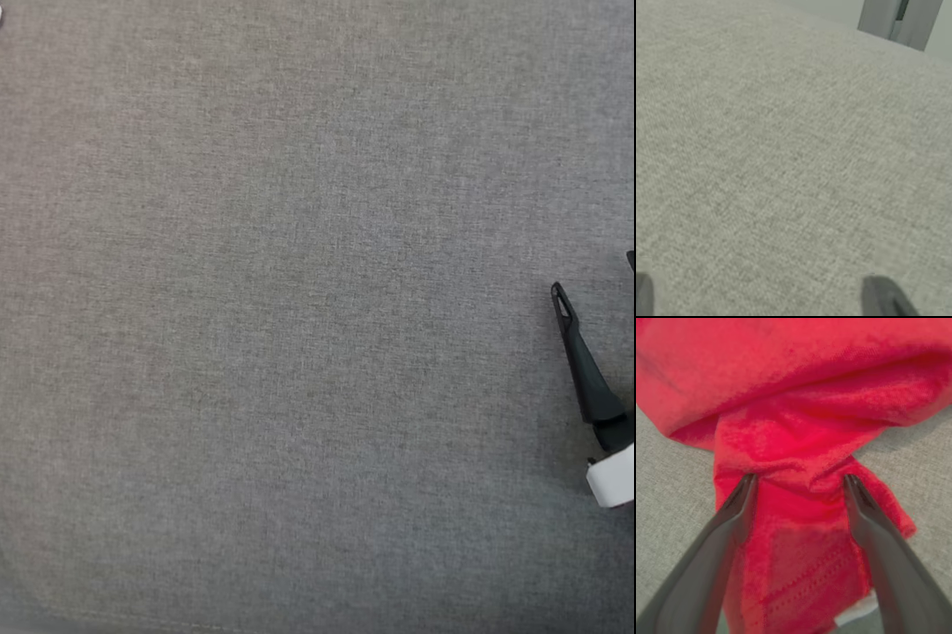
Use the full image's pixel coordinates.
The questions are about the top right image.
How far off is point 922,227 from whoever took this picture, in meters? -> 0.149 m
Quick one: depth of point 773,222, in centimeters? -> 14.0 cm
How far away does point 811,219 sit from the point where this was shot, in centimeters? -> 14.3 cm
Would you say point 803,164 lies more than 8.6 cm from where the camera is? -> yes
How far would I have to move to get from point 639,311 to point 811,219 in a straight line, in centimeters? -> 6.1 cm
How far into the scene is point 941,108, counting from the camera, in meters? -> 0.221 m
